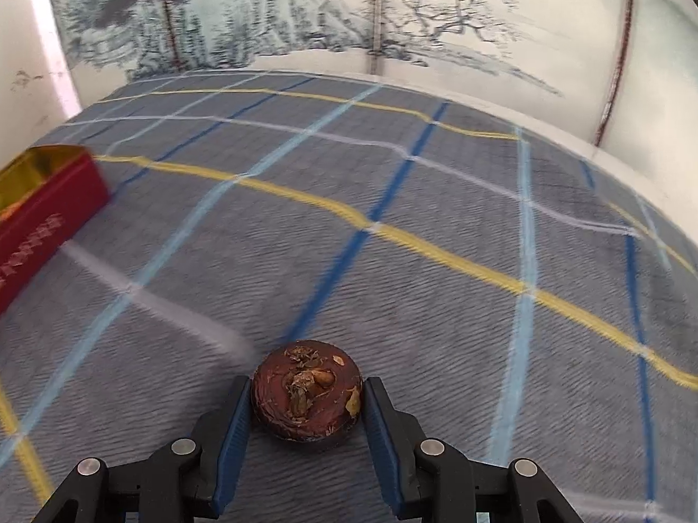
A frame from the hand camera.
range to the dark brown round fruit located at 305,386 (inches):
4.3
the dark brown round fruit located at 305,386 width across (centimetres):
3.9
